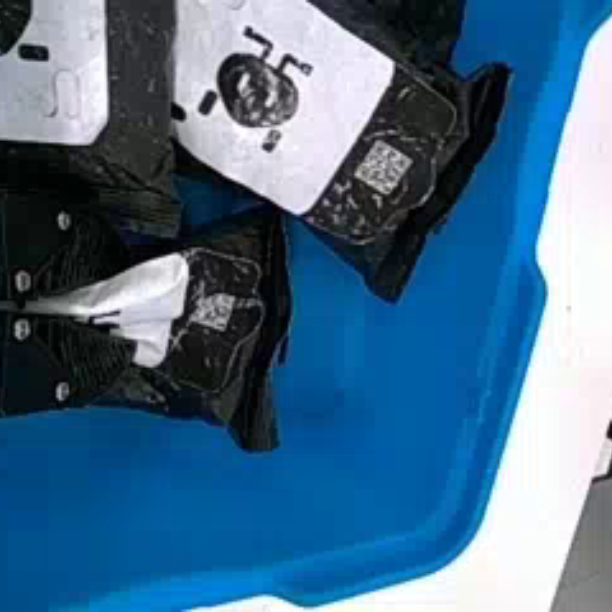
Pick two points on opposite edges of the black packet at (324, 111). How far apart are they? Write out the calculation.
Actual size ≈ 10.1 cm
Endpoints: (180, 27), (459, 191)
Size in pixels = sqrt((459 - 180)^2 + (191 - 27)^2) = 324 px
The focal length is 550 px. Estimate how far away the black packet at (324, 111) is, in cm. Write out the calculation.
Depth = focal length * actual size / size in pixels = 550 * 10.1 / 324 = 17.1 cm
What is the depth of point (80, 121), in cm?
14.0
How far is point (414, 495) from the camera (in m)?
0.225
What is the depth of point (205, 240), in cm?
17.7
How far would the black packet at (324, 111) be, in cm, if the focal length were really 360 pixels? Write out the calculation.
Depth = focal length * actual size / size in pixels = 360 * 10.1 / 324 = 11.2 cm
